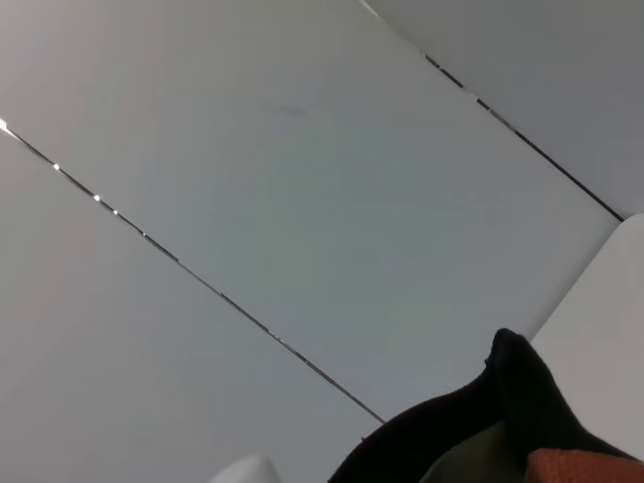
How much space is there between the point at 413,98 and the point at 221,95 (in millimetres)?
241

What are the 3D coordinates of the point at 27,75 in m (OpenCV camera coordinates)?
(-0.357, -0.198, 0.729)

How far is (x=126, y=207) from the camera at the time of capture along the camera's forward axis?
0.740m

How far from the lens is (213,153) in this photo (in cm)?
75.3

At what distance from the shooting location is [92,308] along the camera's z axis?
0.729 meters

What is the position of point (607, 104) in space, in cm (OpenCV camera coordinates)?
(28.8, -14.4, 63.7)

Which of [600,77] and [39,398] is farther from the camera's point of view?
[39,398]

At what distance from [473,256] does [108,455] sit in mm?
509

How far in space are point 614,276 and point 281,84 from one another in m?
0.462

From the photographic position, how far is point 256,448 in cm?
75.0

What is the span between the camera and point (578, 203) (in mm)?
803

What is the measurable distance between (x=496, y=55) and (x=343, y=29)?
0.645 ft

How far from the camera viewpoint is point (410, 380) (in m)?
0.777

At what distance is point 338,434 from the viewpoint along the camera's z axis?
76.5cm

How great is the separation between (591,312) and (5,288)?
2.233 feet

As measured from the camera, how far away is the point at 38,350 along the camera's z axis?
2.364 ft

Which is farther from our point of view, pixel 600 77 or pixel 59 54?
pixel 59 54

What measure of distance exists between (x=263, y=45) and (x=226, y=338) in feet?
1.200

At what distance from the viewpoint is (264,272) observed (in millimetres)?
757

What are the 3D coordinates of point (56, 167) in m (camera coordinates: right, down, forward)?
(-0.323, -0.090, 0.731)
